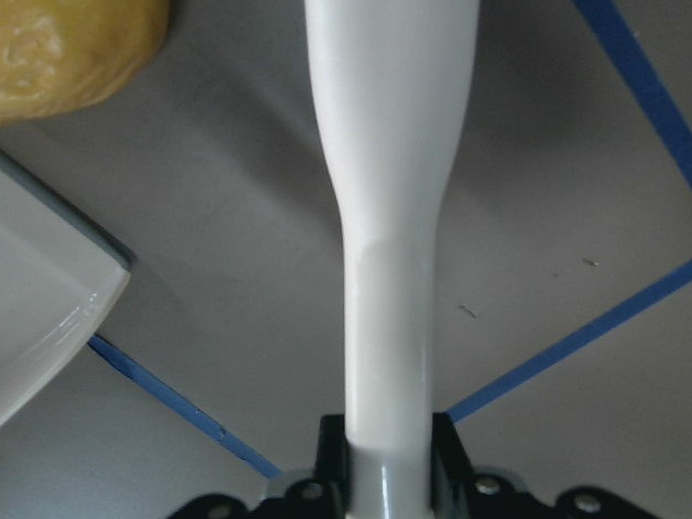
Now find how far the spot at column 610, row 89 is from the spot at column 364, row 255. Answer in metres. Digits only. 0.113
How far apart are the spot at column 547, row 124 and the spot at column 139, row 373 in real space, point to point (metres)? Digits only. 0.205
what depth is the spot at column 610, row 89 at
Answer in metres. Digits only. 0.177
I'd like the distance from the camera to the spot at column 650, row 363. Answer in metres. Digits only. 0.231
